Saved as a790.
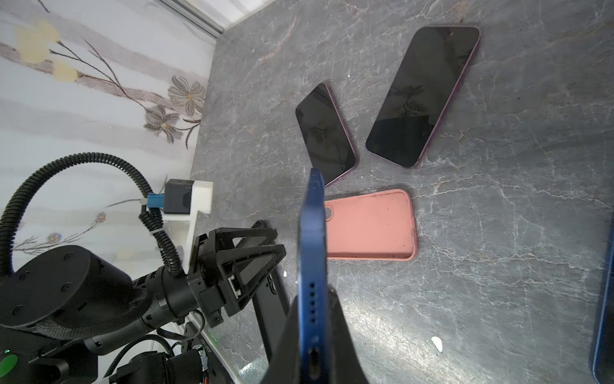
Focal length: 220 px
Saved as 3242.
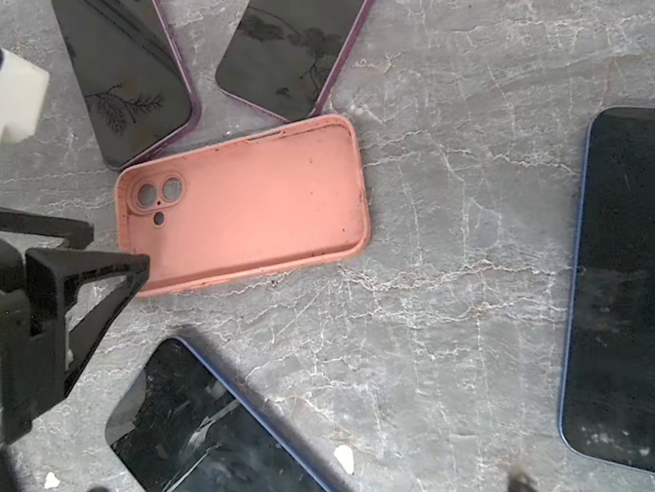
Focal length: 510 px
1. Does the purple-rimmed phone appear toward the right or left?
left
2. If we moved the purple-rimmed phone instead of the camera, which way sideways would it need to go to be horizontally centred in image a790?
left
